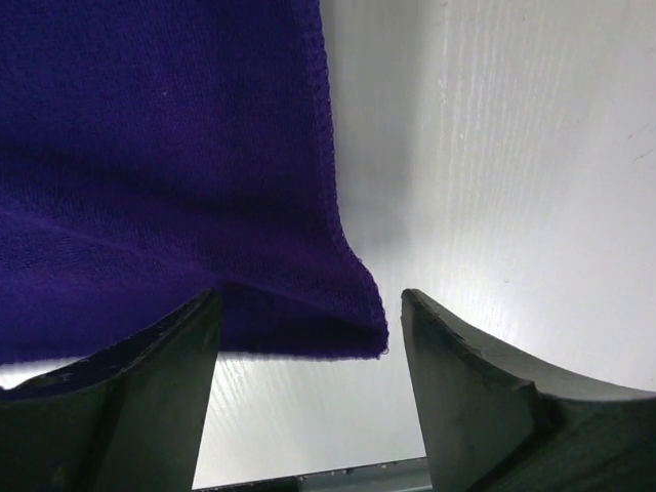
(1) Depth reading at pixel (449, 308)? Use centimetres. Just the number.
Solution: 19.6
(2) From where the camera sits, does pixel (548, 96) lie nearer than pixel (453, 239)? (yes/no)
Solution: Yes
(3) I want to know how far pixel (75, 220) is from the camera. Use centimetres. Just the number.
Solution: 13.3
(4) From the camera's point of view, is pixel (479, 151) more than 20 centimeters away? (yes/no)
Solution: No
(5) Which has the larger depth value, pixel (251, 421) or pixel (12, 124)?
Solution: pixel (251, 421)
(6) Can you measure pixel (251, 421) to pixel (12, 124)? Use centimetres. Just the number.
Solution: 17.6
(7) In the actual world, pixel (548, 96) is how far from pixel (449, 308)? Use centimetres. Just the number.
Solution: 9.3
